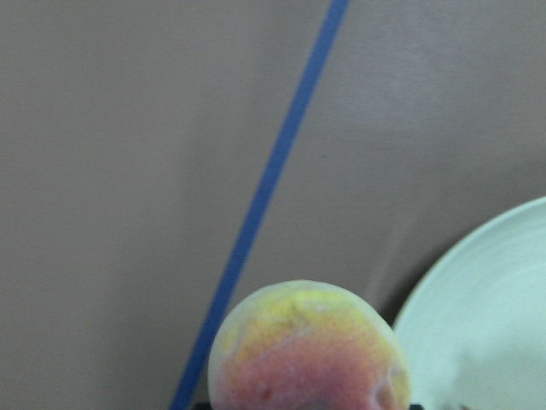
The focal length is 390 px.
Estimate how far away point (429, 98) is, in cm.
23.3
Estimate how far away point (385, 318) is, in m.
0.229
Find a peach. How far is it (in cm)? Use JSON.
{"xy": [302, 345], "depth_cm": 14.3}
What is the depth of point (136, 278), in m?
0.238
